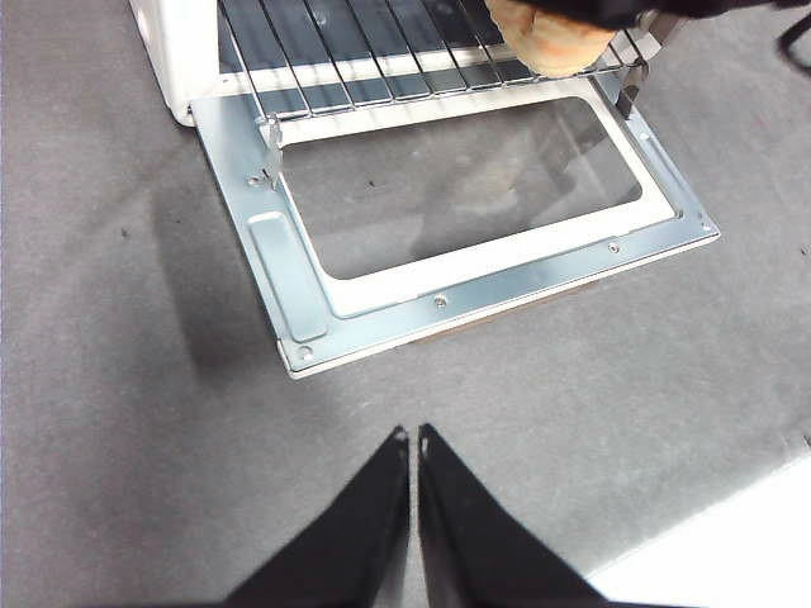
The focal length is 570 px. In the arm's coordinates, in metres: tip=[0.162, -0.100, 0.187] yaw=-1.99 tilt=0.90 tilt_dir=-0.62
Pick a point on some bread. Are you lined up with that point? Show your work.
Bread: at (551, 38)
Where the gripper would land if lowered straight down: (330, 530)
Error right in the picture ≈ 0.083 m
Error up in the picture ≈ 0.223 m
Picture right, in the arm's axes = (cos(yaw), sin(yaw)) = (cos(-1.99), sin(-1.99)) = (-0.407, -0.913)
Picture up, in the arm's axes = (-sin(yaw), cos(yaw)) = (0.913, -0.407)
Move = error right × picture right + error up × picture up = 0.083 × (-0.407, -0.913) + 0.223 × (0.913, -0.407) = (0.170, -0.167) m
Goal = tip + move = (0.162, -0.100) + (0.170, -0.167) = (0.332, -0.267) m
Length of the move = √(0.170² + (-0.167)²) = 0.238 m
Lined up (within 0.02 m)? 0.238 ≥ 0.02, so no
